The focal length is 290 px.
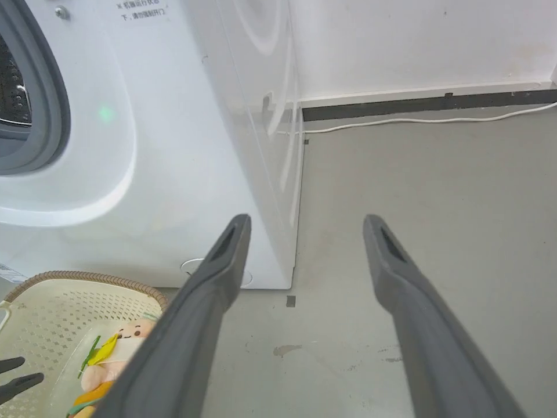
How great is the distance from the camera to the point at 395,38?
2.082 feet

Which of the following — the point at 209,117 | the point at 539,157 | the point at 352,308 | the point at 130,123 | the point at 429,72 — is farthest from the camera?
the point at 429,72

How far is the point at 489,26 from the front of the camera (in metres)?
0.585

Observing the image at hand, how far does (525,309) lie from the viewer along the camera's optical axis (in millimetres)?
421

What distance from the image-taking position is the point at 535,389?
0.355m

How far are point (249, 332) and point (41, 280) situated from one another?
336 millimetres

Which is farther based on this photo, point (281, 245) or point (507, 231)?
point (507, 231)

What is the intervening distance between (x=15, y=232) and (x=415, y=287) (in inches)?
21.90

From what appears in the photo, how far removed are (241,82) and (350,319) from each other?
39.9 cm

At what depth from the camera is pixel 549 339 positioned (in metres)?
0.387

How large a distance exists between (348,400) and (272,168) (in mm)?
351

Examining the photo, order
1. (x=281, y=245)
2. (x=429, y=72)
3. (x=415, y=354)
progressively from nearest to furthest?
(x=415, y=354) → (x=281, y=245) → (x=429, y=72)

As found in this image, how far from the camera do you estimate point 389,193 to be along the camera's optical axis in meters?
0.619

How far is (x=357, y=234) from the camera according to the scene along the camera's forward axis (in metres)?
0.571

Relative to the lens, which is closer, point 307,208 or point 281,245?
point 281,245

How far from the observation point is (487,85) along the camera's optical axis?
2.208 ft

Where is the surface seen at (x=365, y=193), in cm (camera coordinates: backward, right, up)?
(-63.6, 19.9, 3.7)

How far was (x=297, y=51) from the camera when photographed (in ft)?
2.279

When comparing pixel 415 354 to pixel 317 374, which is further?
pixel 317 374

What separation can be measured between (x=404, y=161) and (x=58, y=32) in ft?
2.146

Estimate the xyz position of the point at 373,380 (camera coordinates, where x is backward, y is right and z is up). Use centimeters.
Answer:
(-41.0, 14.1, -25.5)

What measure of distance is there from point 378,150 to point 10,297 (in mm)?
769

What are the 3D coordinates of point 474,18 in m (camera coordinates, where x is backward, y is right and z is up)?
(-0.578, 0.431, 0.421)
